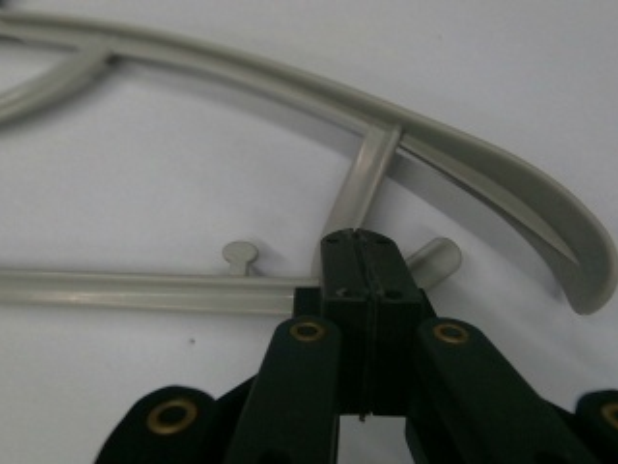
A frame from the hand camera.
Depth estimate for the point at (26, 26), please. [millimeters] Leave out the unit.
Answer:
156
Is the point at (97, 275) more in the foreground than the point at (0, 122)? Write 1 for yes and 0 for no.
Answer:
1
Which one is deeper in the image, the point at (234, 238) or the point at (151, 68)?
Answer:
point at (151, 68)
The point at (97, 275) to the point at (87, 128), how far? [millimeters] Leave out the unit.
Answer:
56
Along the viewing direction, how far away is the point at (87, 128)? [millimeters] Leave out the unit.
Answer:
148
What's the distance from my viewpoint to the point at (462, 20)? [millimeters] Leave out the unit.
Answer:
156
